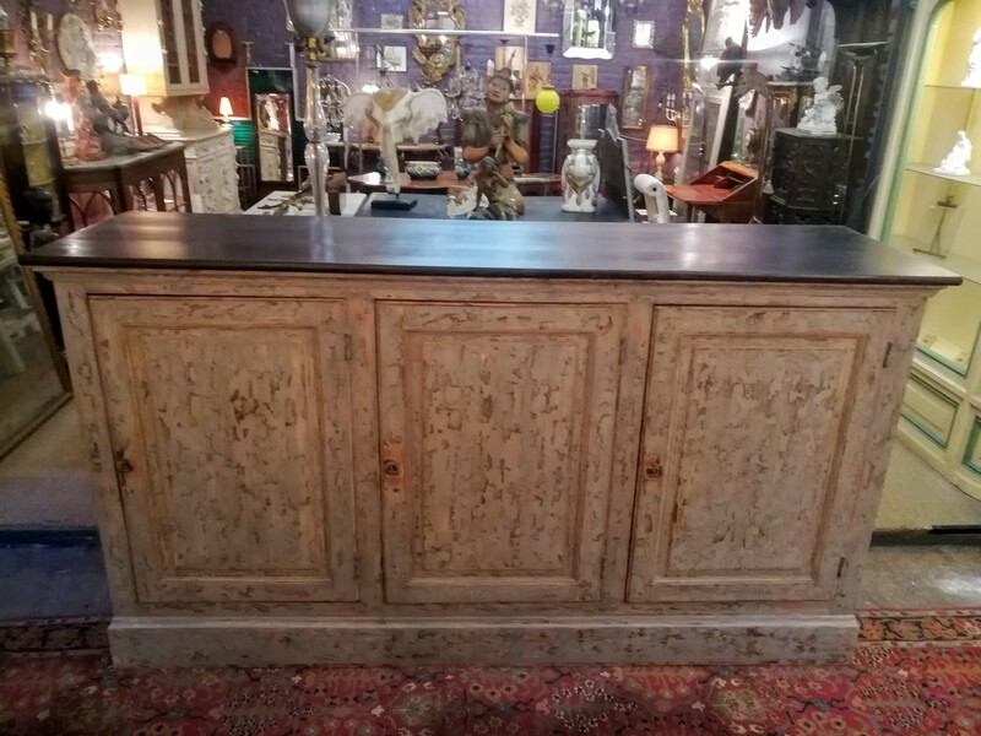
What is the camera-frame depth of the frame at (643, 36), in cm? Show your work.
Edges: (644, 20), (644, 49)
Actual size across the line of sight ≈ 25.5 cm
Size in the image = 49 - 20 = 29 px
Focal length ≈ 740 px
Depth = focal length · actual size / size in the image = 740 · 25.5 / 29 = 650.7 cm
